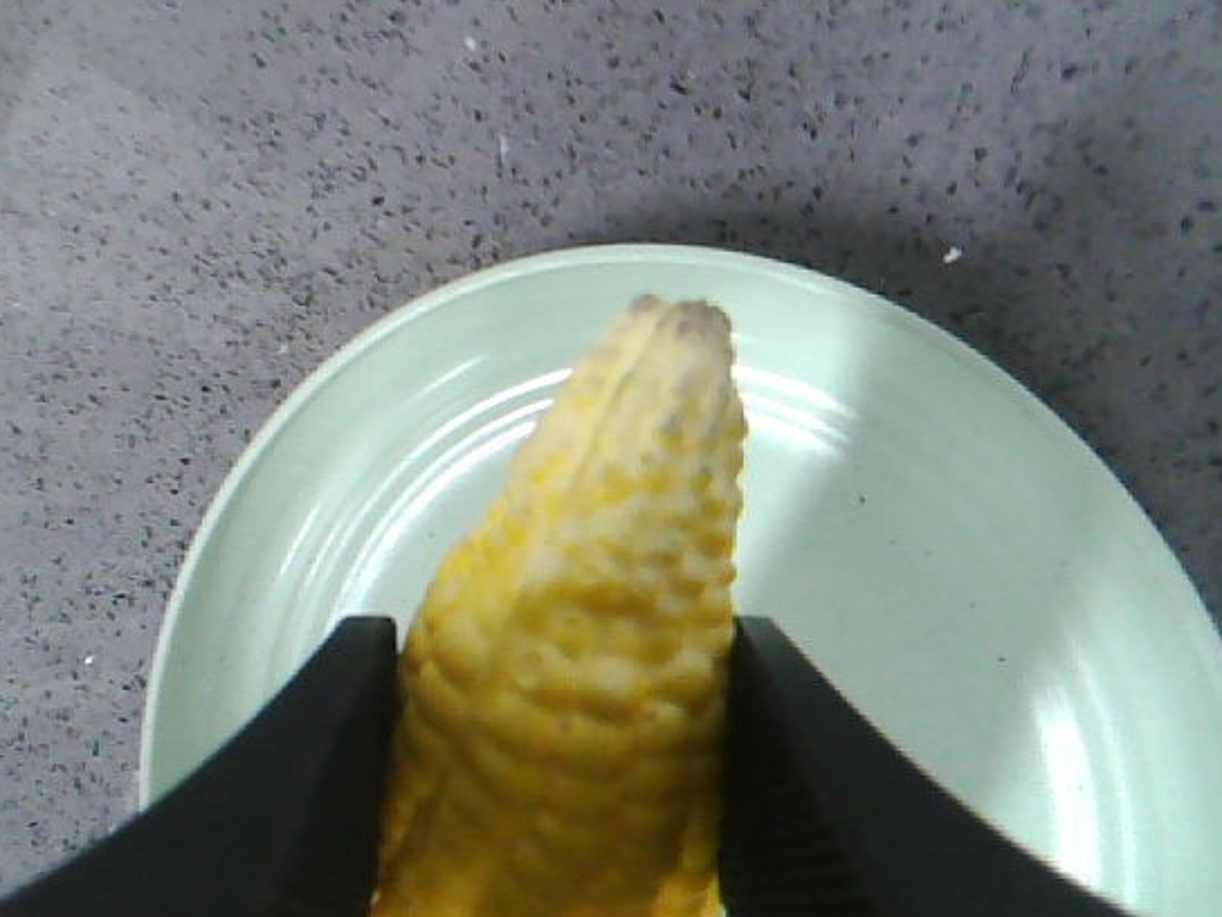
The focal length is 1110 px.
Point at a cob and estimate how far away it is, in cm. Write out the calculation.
Pixel: (553, 787)
Endpoints: (408, 640), (725, 658)
Apparent size = √((725 − 408)² + (658 − 640)²) = 318 px
Real size ≈ 3.1 cm
Distance = focal length × real size / apparent size = 1110 × 3.1 / 318 = 10.8 cm
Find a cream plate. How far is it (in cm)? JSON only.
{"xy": [953, 556], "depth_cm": 19.4}
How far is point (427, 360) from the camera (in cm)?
23.0
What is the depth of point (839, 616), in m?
0.204
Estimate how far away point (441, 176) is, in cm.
25.8
